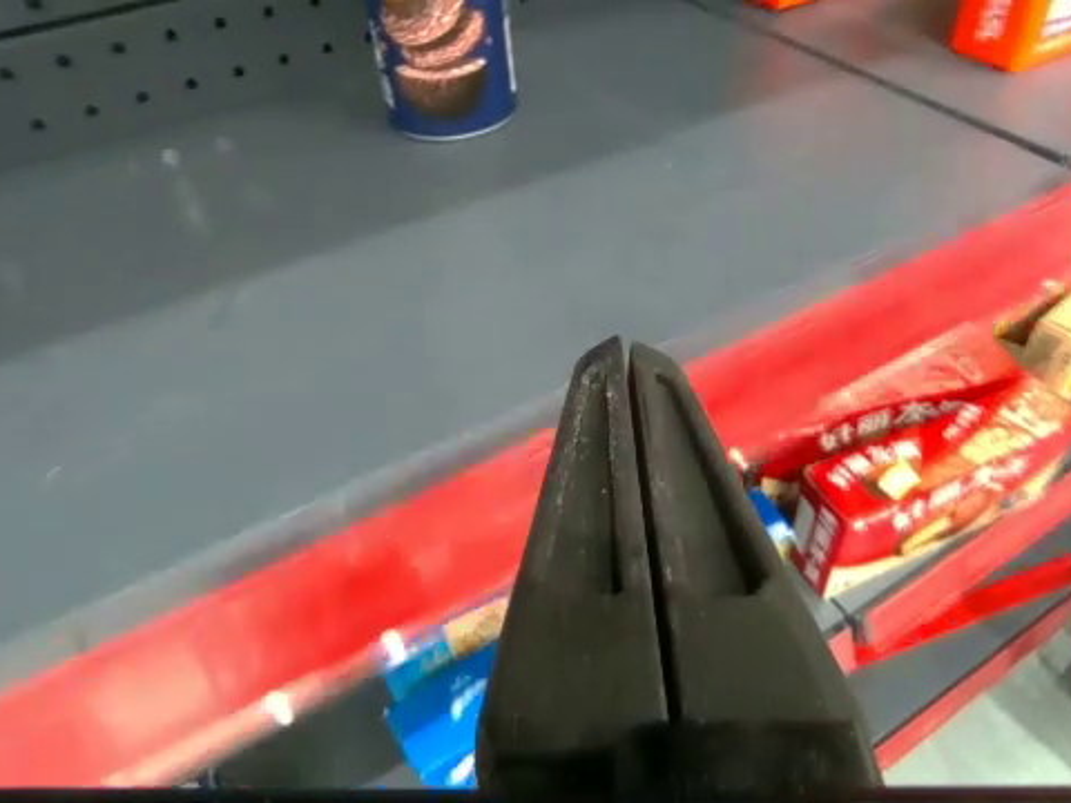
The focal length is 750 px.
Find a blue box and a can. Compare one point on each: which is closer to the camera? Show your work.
Blue box: pixel (433, 721), depth ≈ 44.6 cm
Can: pixel (438, 36), depth ≈ 31.3 cm
Depths: 31.3 < 44.6
Closer: can
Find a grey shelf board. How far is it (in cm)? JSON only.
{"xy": [210, 326], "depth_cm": 26.7}
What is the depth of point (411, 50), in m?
0.318
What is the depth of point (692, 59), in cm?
40.5
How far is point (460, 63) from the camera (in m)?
0.323
